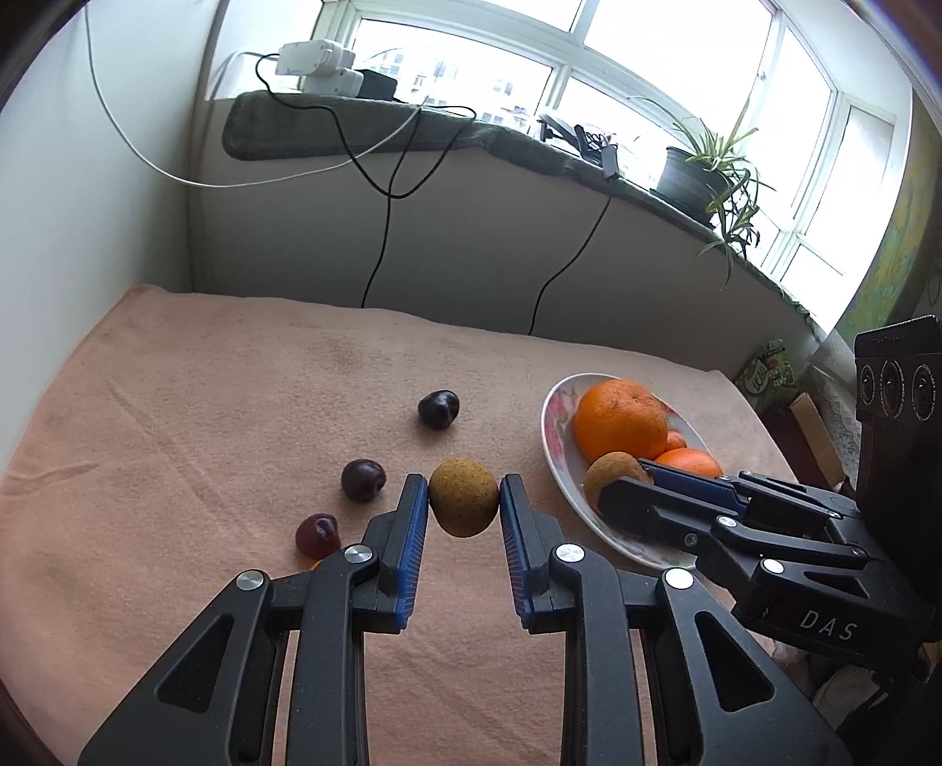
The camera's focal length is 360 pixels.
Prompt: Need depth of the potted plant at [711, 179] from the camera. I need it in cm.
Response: 40.0 cm

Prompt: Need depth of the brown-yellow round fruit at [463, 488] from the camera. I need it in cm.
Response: 11.7 cm

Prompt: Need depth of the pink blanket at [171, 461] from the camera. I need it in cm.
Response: 16.2 cm

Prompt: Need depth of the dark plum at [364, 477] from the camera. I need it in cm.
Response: 18.6 cm

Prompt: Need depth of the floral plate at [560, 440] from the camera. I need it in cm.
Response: 24.5 cm

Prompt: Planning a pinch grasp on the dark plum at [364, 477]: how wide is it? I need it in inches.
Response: 0.9 in

